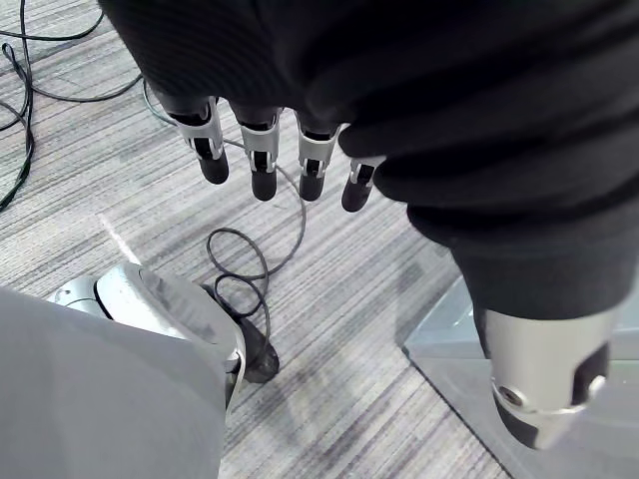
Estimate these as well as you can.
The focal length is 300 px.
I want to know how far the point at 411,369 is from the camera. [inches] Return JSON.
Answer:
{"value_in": 20.2}
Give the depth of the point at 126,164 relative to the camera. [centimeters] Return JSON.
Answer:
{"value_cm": 52.6}
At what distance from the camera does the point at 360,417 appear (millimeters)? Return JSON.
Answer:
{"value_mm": 481}
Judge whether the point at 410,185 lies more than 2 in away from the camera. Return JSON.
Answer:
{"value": true}
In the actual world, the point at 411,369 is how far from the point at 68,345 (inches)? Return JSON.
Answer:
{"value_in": 19.7}
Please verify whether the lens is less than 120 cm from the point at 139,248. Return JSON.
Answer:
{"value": true}
